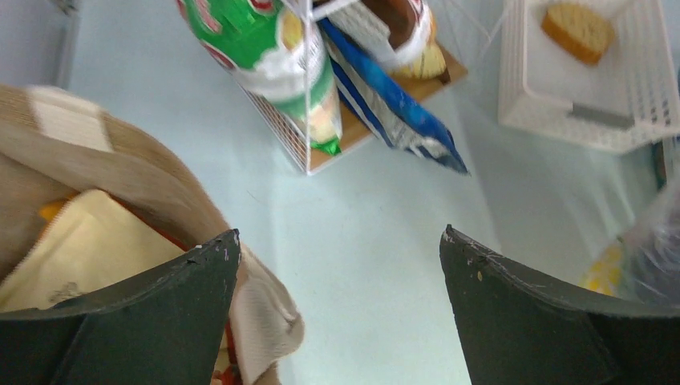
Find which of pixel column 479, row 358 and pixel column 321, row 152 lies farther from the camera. pixel column 321, row 152
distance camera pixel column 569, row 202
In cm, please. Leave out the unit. 47
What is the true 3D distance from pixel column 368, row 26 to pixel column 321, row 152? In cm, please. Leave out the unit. 17
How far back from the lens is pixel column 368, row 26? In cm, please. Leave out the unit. 32
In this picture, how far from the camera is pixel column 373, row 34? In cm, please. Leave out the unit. 32
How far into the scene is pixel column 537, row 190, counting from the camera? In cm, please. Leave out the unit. 47
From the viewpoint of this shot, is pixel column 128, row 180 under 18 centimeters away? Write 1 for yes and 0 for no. 0
